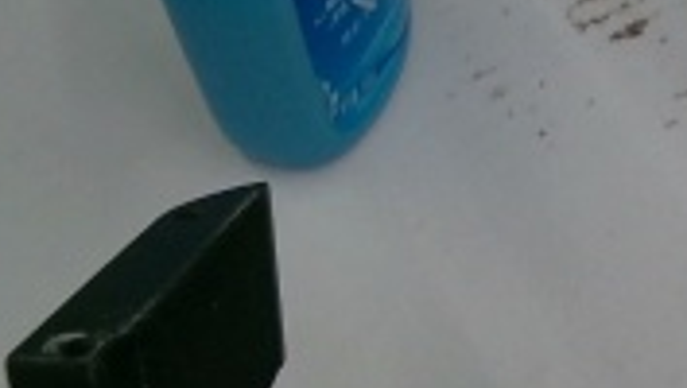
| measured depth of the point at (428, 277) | 235 millimeters |
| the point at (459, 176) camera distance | 254 millimeters |
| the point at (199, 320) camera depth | 85 millimeters |
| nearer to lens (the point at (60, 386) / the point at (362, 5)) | The point at (60, 386) |
